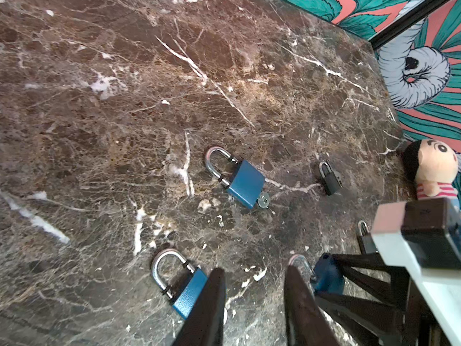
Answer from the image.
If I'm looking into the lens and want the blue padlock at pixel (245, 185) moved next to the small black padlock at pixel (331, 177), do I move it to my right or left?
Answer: left
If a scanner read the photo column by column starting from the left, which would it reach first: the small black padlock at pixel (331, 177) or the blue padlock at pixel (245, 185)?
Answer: the blue padlock
